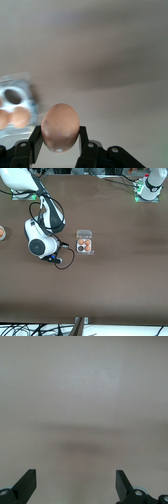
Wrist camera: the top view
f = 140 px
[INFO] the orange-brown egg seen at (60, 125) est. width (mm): 41
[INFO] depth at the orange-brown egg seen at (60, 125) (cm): 13.6
